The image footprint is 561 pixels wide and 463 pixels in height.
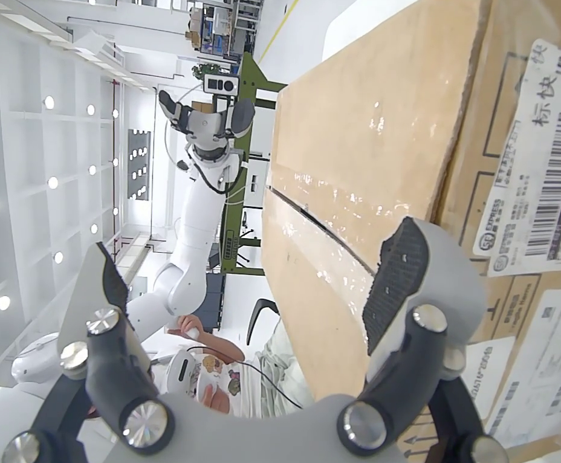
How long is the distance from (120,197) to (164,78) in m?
2.76

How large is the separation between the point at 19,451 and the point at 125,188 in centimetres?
711.5

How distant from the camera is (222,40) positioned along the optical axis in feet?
16.18

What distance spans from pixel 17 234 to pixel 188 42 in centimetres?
429.3

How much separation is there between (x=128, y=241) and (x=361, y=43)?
23.479 ft

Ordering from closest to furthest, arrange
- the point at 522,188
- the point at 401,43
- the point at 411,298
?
the point at 411,298
the point at 522,188
the point at 401,43

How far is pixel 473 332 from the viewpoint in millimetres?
77

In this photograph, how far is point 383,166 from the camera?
133mm

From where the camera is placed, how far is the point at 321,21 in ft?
7.62

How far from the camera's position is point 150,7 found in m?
4.65

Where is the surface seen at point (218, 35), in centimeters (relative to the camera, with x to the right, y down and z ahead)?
(-112.5, -348.8, 488.6)

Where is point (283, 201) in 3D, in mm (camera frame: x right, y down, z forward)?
(0, -32, 307)

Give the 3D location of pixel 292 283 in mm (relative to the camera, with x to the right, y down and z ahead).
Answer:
(8, 47, 264)

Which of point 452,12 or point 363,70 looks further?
point 363,70

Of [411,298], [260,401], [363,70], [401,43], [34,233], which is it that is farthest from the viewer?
[34,233]

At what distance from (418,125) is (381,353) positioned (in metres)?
0.09

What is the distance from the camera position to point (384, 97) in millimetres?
132

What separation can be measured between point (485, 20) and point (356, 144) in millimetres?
80

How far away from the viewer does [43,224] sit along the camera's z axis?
4.58 m

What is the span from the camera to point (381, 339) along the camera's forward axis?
0.08 meters

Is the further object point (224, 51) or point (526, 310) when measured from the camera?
point (224, 51)

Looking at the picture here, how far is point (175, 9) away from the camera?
495.6 cm

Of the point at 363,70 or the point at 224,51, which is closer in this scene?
the point at 363,70
